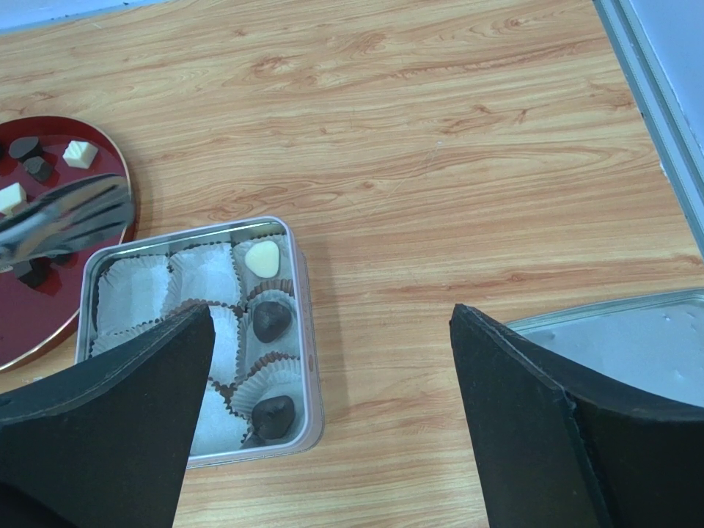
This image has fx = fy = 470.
Find which of the metal tin lid at (661, 351) and the white heart at (262, 259) is closer to the robot's fingertips. white heart
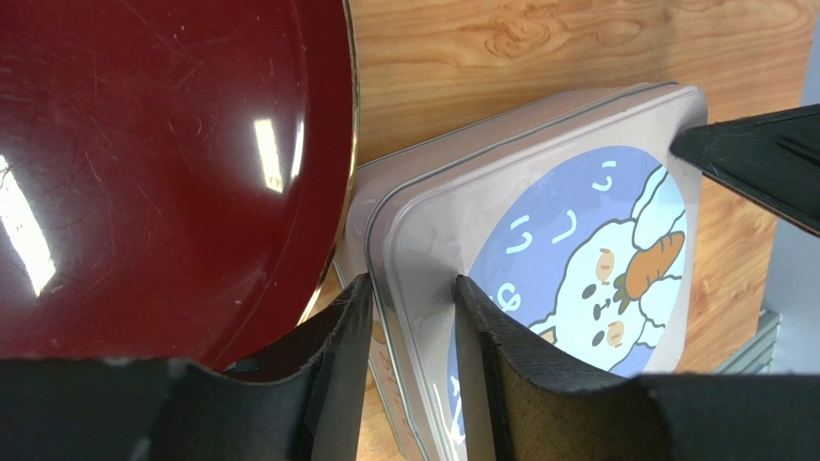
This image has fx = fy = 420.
Find which of the rabbit lid at (577, 240) and the dark red plate at (145, 145) is closer to the robot's fingertips. rabbit lid
